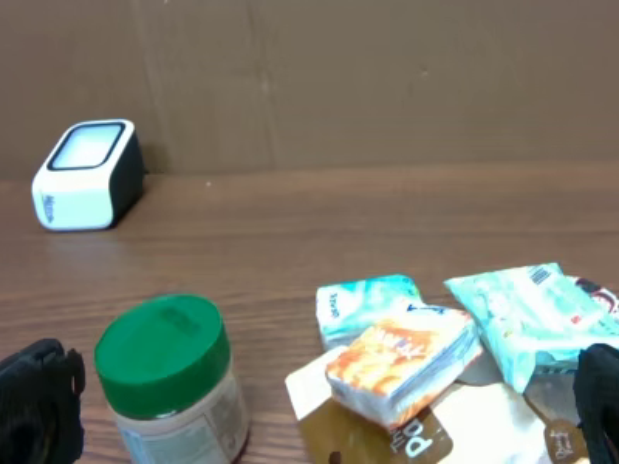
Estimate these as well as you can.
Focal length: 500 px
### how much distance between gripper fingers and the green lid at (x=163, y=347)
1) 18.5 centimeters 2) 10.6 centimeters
1

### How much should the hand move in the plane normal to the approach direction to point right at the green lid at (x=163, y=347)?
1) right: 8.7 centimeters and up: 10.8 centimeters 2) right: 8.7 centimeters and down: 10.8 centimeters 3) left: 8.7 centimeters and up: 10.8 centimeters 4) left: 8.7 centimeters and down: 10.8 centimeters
4

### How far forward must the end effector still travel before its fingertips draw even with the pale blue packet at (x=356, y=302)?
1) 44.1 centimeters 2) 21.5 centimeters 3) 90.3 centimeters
2

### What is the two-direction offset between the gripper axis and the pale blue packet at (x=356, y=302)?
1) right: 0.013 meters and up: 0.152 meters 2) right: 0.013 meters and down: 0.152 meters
2

